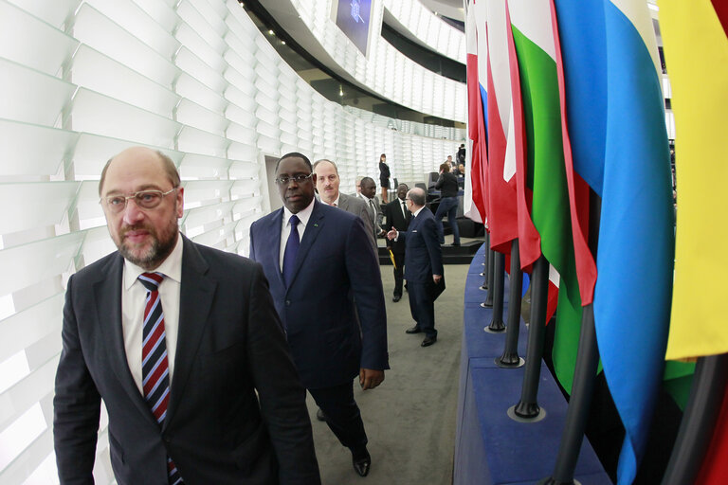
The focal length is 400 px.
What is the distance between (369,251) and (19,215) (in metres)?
1.68

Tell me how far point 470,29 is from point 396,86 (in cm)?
1682

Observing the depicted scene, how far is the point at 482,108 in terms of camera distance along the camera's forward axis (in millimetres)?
2350

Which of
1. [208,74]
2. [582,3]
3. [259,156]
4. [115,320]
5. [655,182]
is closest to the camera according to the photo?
[655,182]

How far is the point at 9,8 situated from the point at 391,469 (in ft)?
10.8

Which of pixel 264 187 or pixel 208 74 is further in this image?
pixel 264 187

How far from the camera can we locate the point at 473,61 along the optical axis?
9.40ft

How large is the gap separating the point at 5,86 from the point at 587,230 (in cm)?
201

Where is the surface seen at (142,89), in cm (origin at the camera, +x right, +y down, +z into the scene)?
(-125, -86, 222)

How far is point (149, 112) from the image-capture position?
7.30ft

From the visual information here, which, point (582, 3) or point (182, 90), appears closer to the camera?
point (582, 3)

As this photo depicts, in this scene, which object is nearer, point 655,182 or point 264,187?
point 655,182

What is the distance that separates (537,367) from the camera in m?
1.50

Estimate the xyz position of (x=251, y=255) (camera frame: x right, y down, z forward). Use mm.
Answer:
(-784, 89, 2756)

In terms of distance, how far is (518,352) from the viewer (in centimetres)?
214

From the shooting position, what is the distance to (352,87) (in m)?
14.8

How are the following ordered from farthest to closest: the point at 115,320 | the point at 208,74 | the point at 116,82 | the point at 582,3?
the point at 208,74, the point at 116,82, the point at 115,320, the point at 582,3

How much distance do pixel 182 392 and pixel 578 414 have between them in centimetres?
121

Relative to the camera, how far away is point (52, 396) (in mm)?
1580

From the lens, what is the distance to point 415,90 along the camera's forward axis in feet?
70.2

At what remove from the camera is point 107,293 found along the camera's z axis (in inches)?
53.9

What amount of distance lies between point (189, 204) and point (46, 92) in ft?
4.48

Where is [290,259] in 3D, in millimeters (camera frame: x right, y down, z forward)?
(-464, 105, 2494)
